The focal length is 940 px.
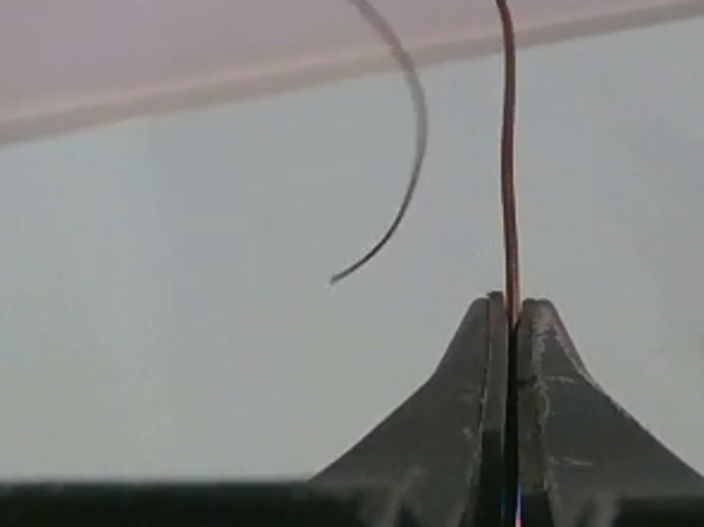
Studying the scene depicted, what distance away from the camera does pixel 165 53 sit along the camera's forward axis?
74.6 cm

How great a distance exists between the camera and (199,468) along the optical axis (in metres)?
0.610

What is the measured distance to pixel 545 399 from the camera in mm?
97

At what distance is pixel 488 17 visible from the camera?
82.2 centimetres

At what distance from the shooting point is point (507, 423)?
9.4 centimetres

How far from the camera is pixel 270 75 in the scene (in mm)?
785

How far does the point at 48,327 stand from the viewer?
658mm

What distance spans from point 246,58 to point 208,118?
0.060 metres

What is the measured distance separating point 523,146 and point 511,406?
69.0 cm

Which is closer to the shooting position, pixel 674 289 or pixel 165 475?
pixel 165 475

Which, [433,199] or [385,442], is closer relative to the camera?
[385,442]

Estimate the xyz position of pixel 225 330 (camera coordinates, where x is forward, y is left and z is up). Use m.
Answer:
(0.664, 0.083, -0.045)

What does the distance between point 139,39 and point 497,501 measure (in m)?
0.695

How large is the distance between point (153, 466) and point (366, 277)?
0.631 ft

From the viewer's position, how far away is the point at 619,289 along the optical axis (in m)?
0.698

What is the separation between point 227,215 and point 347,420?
182 mm

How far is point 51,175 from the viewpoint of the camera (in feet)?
2.369

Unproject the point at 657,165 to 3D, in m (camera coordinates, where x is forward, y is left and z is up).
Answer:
(0.766, -0.260, 0.083)

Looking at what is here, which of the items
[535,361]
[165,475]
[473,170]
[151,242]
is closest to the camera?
[535,361]

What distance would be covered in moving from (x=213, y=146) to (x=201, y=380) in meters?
0.195

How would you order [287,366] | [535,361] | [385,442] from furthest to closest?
[287,366]
[535,361]
[385,442]

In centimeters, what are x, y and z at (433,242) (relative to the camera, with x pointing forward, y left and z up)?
(71.1, -6.2, 1.7)
